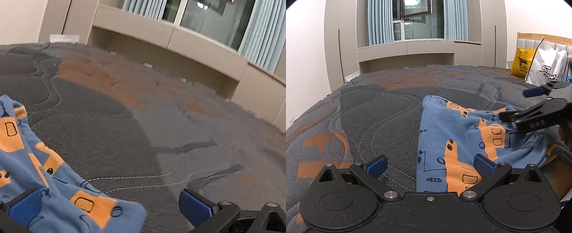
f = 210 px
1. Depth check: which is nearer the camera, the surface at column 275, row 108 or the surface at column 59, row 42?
The surface at column 59, row 42
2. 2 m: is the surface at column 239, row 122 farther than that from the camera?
Nope
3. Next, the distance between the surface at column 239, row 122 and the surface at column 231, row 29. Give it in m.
1.88 m
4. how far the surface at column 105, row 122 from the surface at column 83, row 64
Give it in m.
0.45 m
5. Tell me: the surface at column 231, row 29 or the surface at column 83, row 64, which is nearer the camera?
The surface at column 83, row 64
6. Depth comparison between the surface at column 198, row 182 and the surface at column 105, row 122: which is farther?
The surface at column 105, row 122
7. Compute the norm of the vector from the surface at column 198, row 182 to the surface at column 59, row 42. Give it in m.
1.10 m
